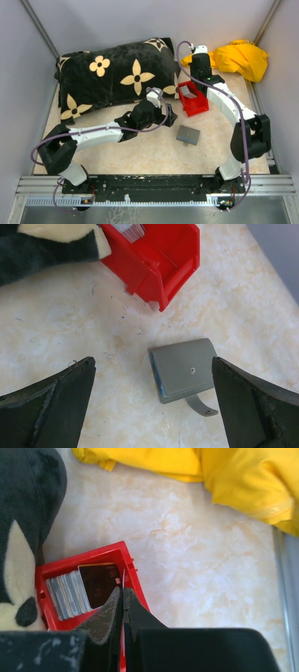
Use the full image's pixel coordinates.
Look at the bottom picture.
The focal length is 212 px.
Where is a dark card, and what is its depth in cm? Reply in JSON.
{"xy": [99, 582], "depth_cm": 27.1}
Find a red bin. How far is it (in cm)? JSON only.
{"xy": [79, 562], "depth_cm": 26.2}
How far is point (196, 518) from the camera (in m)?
0.386
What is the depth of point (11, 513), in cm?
20.2
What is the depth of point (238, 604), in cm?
37.2
